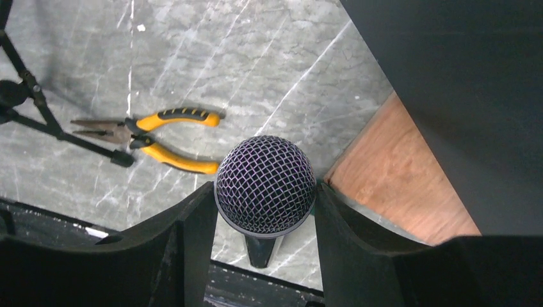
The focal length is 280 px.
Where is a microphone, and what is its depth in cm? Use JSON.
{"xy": [264, 182], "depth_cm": 12.4}
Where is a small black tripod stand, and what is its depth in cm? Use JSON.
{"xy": [16, 92], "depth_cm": 24.2}
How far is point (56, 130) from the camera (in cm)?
26.2
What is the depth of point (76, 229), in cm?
36.4
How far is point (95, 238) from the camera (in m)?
0.368
